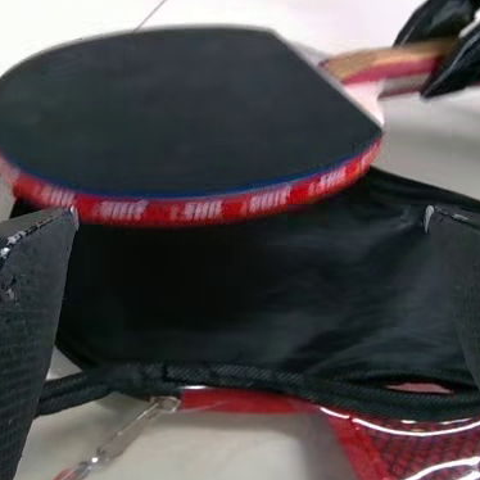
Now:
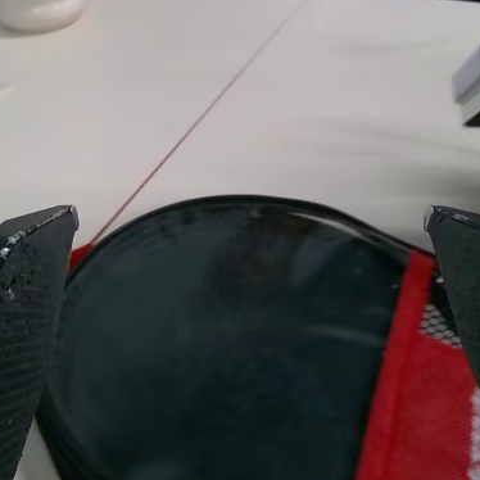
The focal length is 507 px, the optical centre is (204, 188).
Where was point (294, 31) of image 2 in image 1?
out of view
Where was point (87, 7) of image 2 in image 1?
out of view
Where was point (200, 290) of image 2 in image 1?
hidden
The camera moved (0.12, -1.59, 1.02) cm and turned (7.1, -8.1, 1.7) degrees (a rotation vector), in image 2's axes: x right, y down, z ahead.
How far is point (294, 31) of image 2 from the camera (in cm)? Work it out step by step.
Match in image 1: out of view, so can't triangulate
Estimated depth ≈ 51.1 cm
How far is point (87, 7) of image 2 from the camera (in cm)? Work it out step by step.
Match in image 1: out of view, so can't triangulate
Estimated depth ≈ 58.0 cm
